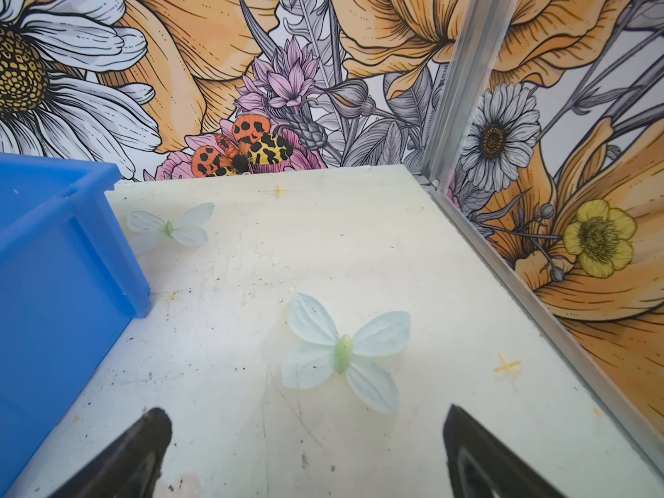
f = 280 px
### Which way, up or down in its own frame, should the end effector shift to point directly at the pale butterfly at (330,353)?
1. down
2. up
1

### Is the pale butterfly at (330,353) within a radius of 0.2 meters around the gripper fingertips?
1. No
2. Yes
2

